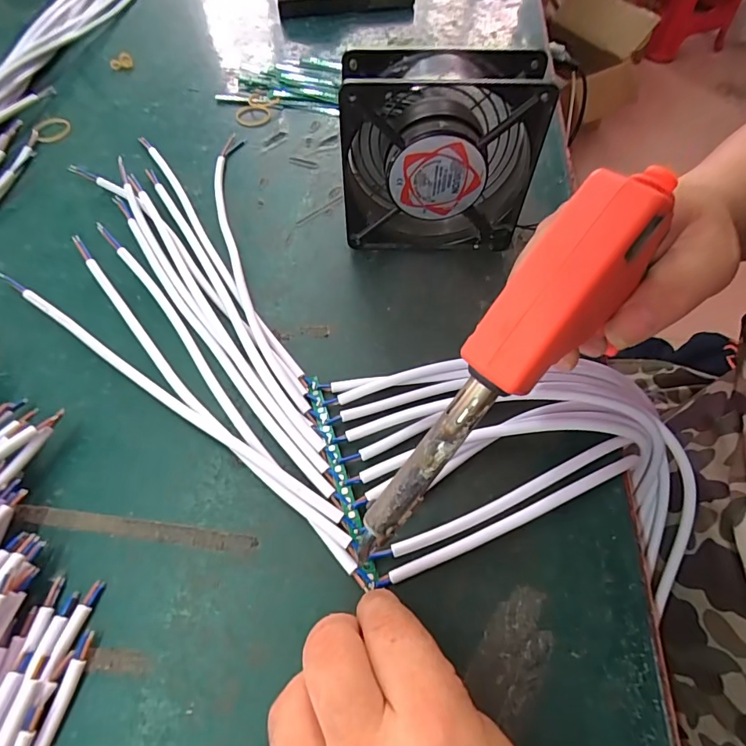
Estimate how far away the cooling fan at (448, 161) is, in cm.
30.9
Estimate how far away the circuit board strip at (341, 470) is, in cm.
25.8
